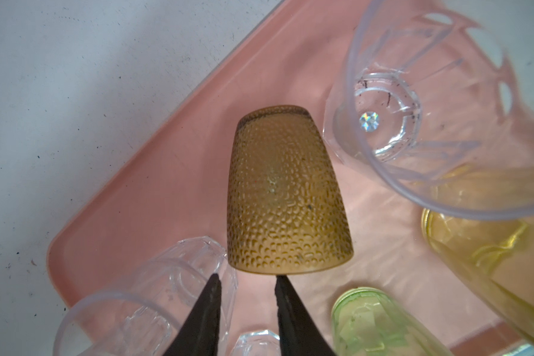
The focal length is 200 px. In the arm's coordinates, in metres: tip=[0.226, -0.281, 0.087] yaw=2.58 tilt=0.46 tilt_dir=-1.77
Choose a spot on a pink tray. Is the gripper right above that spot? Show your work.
Pink tray: pixel (161, 203)
Going straight down, the gripper lands at: (261, 234)
Offset right in the picture ≈ -0.091 m
Offset up in the picture ≈ 0.023 m
Picture right, in the arm's axes = (cos(yaw), sin(yaw)) = (cos(2.58), sin(2.58)) = (-0.846, 0.533)
Picture up, in the arm's axes = (-sin(yaw), cos(yaw)) = (-0.533, -0.846)
Move = offset right × picture right + offset up × picture up = -0.091 × (-0.846, 0.533) + 0.023 × (-0.533, -0.846) = (0.065, -0.068) m
Target = tip + move = (0.226, -0.281) + (0.065, -0.068) = (0.291, -0.349) m
Length of the move = √(0.065² + (-0.068)²) = 0.094 m
Lined up (within 0.02 m)? 0.094 ≥ 0.02, so no
